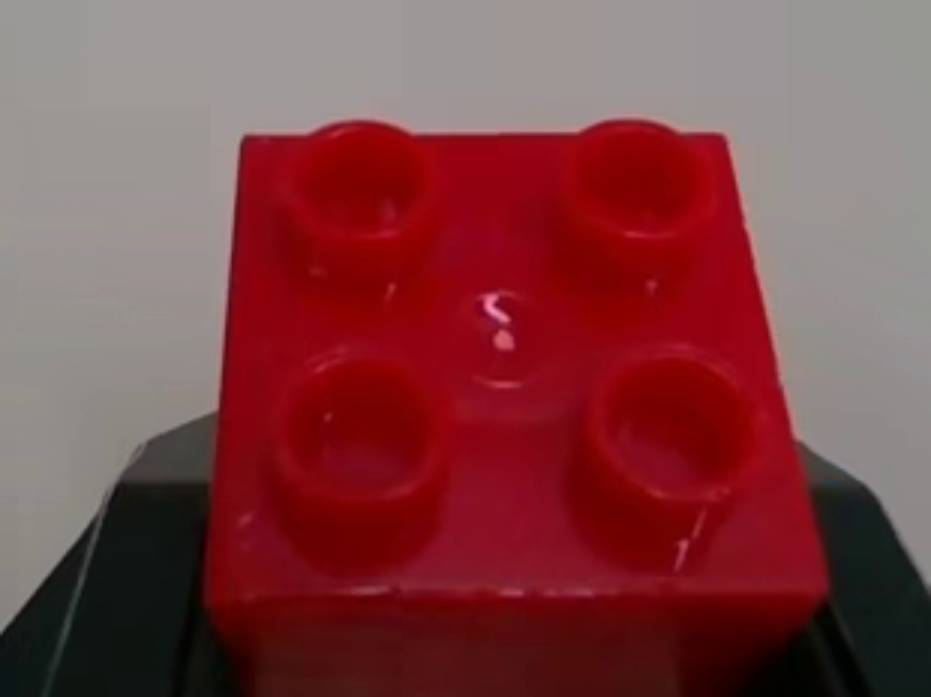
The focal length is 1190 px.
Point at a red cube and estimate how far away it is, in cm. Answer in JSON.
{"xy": [512, 530], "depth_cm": 6.3}
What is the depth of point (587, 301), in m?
0.071
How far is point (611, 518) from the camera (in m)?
0.063
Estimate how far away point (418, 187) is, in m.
0.073
